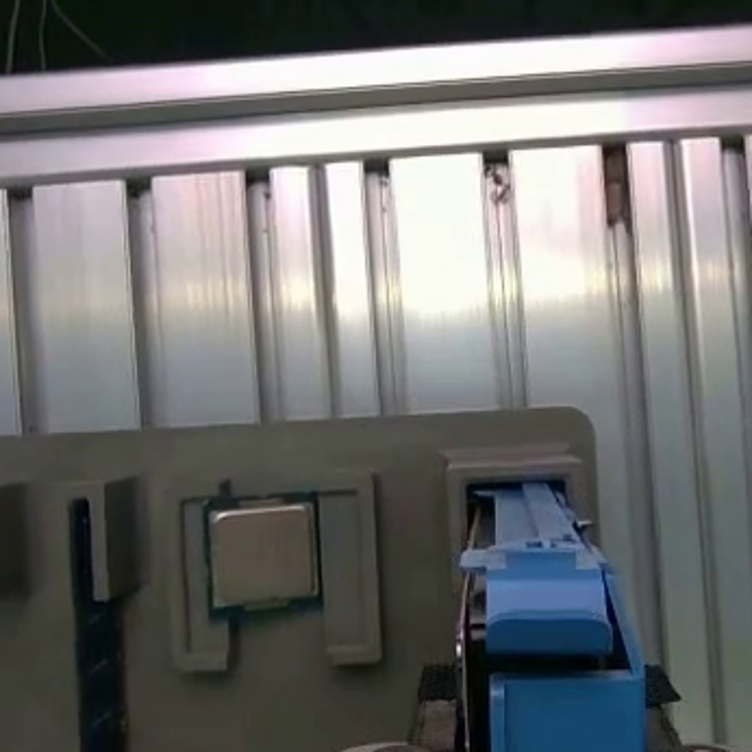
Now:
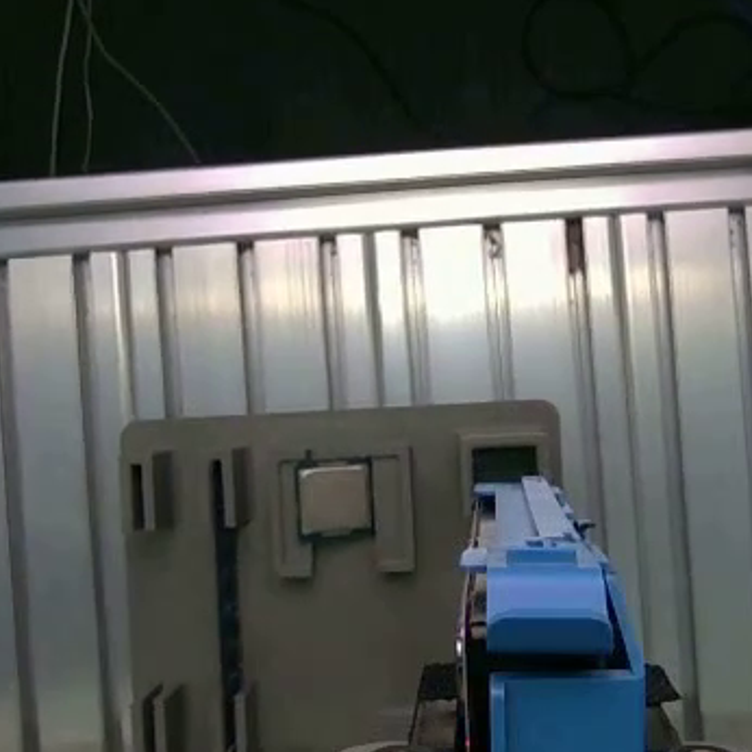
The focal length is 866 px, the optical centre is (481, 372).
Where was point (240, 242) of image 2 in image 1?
[131, 180]
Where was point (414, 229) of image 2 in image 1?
[383, 160]
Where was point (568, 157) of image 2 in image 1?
[606, 57]
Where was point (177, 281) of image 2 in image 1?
[39, 238]
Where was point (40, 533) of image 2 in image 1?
out of view
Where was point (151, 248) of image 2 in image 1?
[1, 189]
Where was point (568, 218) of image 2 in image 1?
[606, 144]
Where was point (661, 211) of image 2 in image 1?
[741, 135]
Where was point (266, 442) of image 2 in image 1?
[164, 469]
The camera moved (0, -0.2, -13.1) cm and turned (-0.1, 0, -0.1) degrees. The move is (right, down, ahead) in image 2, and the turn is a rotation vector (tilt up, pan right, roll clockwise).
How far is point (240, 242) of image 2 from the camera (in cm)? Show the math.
Match in image 1: (131, 180)
Lens distortion: small
Corrected for the turn = (131, 180) rotated by (0.1, 0, 0.1) degrees = (131, 178)
Parallax in x = 131 - 240 = -109 px
Pixels from centre = 131 - 481 = -350 px
Depth = (focal length * move right - pixels from centre * move ahead) / parallax = (866 * 0 - (-350) * (-13.1)) / (-109) = (0 - 4585) / (-109) = -4585 / (-109) = 42.1 cm
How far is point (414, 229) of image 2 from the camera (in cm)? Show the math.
Match in image 1: (383, 160)
Lens distortion: small
Corrected for the turn = (383, 160) rotated by (0.1, 0, 0.1) degrees = (383, 158)
Parallax in y = 158 - 229 = -71 px
Pixels from centre = 158 - 372 = -214 px
Depth = (focal length * move down - pixels from centre * move ahead) / parallax = (866 * (-0.2) - (-214) * (-13.1)) / (-71) = (-173.2 - 2803.4) / (-71) = -2976.6 / (-71) = 41.9 cm
